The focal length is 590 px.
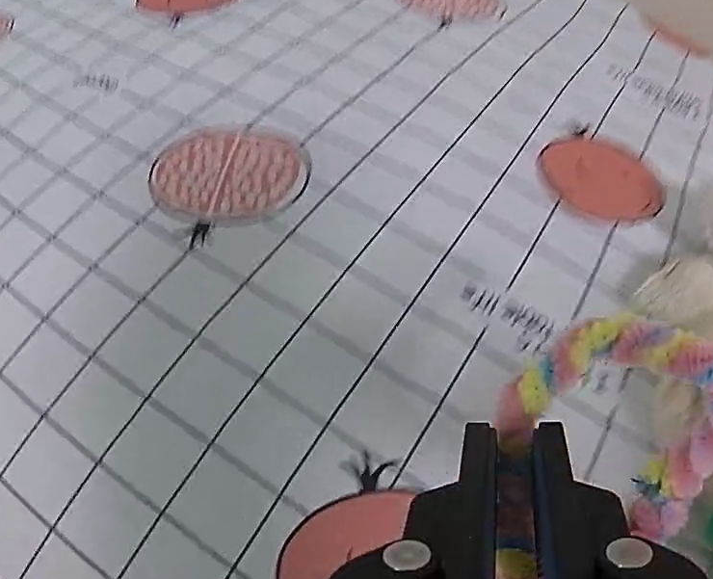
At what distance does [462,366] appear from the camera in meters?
0.201

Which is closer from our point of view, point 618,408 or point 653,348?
point 653,348

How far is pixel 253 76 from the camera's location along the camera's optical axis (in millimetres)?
283

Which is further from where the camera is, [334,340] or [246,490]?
[334,340]

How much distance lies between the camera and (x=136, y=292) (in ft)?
0.688

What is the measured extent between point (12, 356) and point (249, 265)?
99 millimetres

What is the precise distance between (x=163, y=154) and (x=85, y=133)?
0.047 m

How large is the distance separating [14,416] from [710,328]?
9.77 inches

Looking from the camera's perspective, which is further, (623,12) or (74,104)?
(623,12)

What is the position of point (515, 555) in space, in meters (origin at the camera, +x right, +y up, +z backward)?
(0.030, -0.054, -0.108)

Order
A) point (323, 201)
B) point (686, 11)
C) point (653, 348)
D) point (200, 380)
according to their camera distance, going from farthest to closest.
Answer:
point (686, 11) > point (323, 201) > point (200, 380) > point (653, 348)

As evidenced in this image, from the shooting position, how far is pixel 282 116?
26.7 centimetres

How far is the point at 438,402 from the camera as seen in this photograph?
0.634ft

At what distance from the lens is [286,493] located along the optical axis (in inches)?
6.81

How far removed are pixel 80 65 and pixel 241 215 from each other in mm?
151

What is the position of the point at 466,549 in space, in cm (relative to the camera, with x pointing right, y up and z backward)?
(1.4, -3.6, -7.6)

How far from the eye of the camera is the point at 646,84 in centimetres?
31.4

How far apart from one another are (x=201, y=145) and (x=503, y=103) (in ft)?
0.498

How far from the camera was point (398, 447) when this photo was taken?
0.183 m

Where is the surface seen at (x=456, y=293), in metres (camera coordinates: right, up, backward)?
(0.037, -0.001, -0.218)

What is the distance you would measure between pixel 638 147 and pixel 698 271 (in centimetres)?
10.8

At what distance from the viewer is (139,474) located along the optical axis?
173mm

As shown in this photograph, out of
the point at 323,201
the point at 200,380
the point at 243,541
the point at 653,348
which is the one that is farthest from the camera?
the point at 323,201
